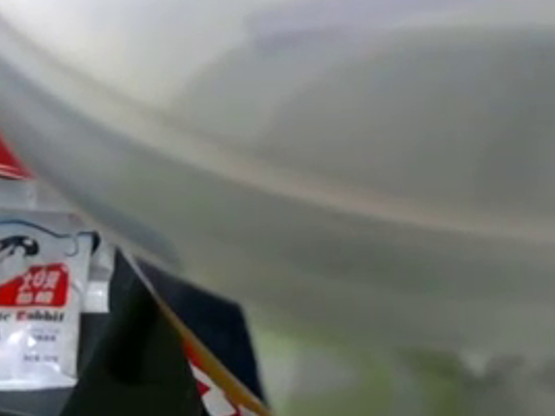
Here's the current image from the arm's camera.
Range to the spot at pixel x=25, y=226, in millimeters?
670 mm
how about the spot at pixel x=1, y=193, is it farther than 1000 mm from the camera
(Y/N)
N
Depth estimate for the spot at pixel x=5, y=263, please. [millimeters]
649 mm
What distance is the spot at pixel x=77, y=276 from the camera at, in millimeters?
651 mm
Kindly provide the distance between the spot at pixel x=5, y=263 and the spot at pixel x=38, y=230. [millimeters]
44 mm
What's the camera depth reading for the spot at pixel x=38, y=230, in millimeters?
669 mm
